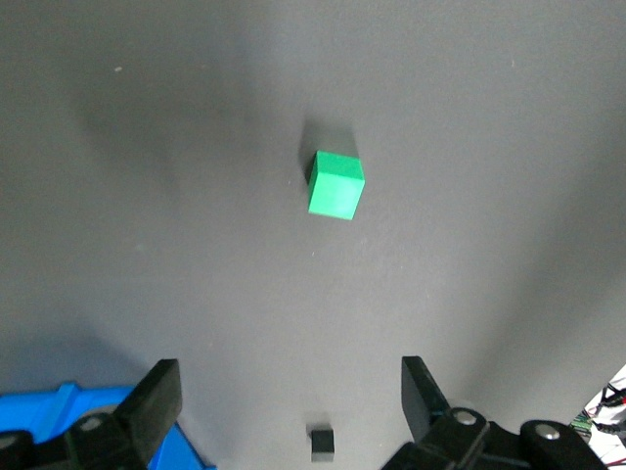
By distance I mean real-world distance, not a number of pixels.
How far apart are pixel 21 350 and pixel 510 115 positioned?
1.845ft

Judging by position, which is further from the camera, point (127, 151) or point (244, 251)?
point (244, 251)

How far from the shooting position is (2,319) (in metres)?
0.41

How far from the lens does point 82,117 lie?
269 millimetres

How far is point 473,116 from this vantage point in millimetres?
275

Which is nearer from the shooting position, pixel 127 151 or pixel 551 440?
pixel 551 440

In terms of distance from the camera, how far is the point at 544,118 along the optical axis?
0.28m

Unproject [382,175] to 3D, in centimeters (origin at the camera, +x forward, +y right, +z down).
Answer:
(30.7, 5.4, -5.1)

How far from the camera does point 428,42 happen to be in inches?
9.57

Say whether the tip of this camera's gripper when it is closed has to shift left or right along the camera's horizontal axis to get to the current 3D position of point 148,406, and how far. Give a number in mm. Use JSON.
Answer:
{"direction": "left", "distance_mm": 44}

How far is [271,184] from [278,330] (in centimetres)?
19.2

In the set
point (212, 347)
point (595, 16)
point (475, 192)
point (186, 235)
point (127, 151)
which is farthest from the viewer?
point (212, 347)

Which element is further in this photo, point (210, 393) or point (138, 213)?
point (210, 393)

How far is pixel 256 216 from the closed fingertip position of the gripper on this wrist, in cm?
18.9

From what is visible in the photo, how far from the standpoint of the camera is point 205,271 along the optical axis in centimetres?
36.9

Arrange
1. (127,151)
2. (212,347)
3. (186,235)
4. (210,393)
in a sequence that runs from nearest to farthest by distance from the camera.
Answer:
(127,151)
(186,235)
(212,347)
(210,393)

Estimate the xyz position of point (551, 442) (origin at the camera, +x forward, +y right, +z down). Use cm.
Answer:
(9.2, 5.8, 5.0)

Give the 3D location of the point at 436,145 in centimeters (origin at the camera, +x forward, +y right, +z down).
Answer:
(29.0, 9.2, -7.2)

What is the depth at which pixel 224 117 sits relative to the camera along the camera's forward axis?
0.27m

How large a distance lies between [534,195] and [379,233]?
135mm

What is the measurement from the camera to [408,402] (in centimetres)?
13.9

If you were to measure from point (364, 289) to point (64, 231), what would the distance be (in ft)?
0.94

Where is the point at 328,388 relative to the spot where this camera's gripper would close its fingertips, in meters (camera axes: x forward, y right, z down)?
(0.350, 0.027, 0.140)

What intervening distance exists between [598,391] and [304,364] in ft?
1.40

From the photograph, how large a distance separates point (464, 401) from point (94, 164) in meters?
0.55

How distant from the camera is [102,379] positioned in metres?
0.49

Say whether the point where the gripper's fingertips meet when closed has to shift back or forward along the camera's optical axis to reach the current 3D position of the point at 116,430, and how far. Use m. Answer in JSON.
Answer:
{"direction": "back", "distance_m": 0.060}
